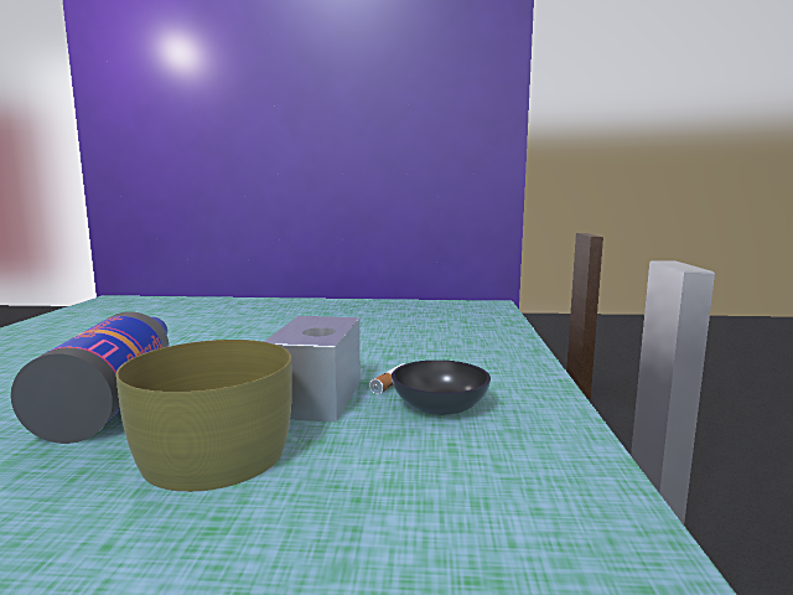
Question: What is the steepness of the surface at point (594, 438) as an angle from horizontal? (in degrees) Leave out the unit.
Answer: 0

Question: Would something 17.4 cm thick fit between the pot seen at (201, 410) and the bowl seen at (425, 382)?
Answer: no

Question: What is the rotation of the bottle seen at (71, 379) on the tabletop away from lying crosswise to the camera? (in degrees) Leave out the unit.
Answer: 84

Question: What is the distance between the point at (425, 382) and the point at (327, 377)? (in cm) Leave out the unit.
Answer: 10.3

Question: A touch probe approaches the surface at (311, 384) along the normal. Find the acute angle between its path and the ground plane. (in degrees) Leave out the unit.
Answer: 0

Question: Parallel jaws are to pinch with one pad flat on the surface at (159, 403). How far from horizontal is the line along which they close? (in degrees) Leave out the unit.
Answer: 0

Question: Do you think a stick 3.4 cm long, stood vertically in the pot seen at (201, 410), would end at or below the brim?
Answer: yes

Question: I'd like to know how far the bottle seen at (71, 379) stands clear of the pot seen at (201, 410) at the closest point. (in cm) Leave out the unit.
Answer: 2.6

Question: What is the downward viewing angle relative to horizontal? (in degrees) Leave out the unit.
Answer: 11

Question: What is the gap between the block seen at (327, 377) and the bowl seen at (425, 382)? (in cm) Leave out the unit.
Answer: 3.8

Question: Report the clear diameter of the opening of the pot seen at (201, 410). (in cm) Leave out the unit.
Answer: 10.7

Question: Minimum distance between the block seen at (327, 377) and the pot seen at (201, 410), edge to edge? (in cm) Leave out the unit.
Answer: 0.8

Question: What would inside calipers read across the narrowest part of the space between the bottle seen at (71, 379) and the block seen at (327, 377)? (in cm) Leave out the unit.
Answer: 10.1

